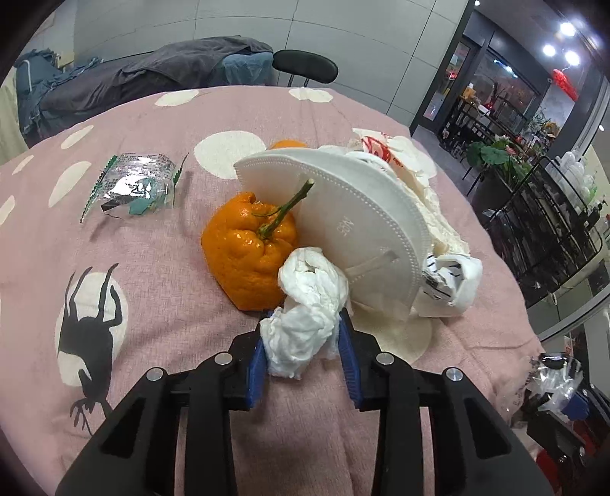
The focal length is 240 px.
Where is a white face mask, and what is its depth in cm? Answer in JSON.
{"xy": [351, 229], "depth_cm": 10.4}
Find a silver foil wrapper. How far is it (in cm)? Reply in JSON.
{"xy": [134, 187], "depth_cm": 12.2}
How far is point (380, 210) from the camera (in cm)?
9.1
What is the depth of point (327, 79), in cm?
78.7
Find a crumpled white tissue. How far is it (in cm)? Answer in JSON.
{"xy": [309, 305], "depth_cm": 9.6}
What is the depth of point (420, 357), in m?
0.134
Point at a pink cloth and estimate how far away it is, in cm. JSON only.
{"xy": [153, 267], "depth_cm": 11.8}
